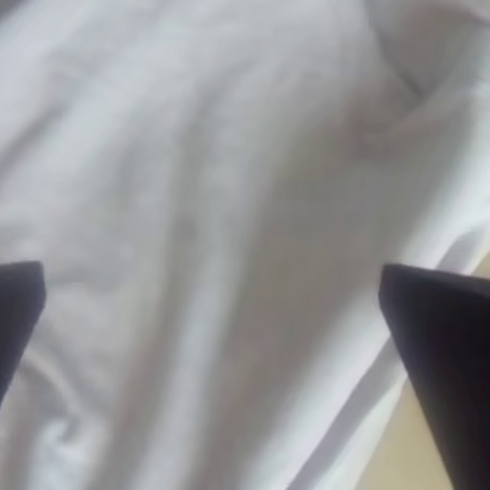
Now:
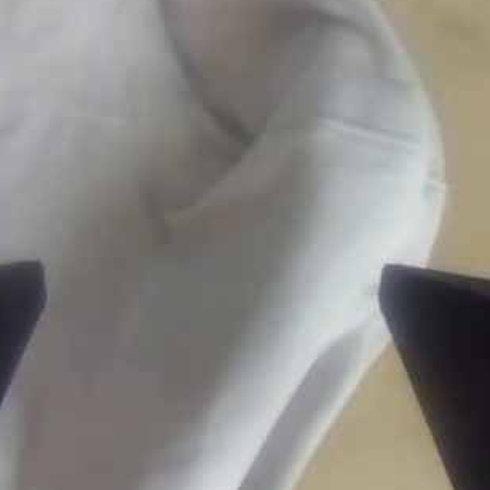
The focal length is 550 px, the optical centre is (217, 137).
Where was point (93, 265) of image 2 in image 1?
[307, 167]
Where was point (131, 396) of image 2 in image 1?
[326, 260]
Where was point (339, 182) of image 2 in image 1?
[486, 121]
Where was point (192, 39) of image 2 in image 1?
[384, 21]
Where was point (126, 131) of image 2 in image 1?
[336, 79]
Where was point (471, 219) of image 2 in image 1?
out of view
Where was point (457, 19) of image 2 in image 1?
out of view
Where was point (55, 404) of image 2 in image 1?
[267, 264]
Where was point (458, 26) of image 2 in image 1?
out of view
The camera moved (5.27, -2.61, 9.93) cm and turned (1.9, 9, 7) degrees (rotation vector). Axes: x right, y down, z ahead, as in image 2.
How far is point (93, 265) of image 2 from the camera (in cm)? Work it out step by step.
Match in image 1: (307, 167)
Lens distortion: too large to triangulate
Depth by eye ≈ 20.6 cm
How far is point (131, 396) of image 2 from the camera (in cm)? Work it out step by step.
Match in image 1: (326, 260)
Lens distortion: too large to triangulate
Depth by eye ≈ 18.4 cm
